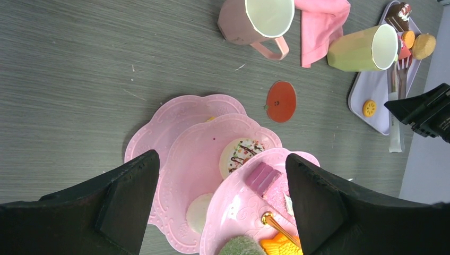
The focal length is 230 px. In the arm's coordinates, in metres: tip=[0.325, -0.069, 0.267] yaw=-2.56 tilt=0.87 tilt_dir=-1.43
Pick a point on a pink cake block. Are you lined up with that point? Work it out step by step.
Pink cake block: at (265, 175)
Spot straight below the gripper: (154, 126)
Error right in the picture ≈ 0.054 m
Error up in the picture ≈ -0.027 m
Picture right, in the arm's axes = (cos(yaw), sin(yaw)) = (cos(-2.56), sin(-2.56)) = (-0.836, -0.549)
Picture up, in the arm's axes = (-sin(yaw), cos(yaw)) = (0.549, -0.836)
Move = error right × picture right + error up × picture up = 0.054 × (-0.836, -0.549) + (-0.027) × (0.549, -0.836) = (-0.060, -0.007) m
Target = tip + move = (0.325, -0.069) + (-0.060, -0.007) = (0.265, -0.076) m
Distance to move = √((-0.060)² + (-0.007)²) = 0.060 m
Lined up (within 0.02 m)? 0.060 ≥ 0.02, so no
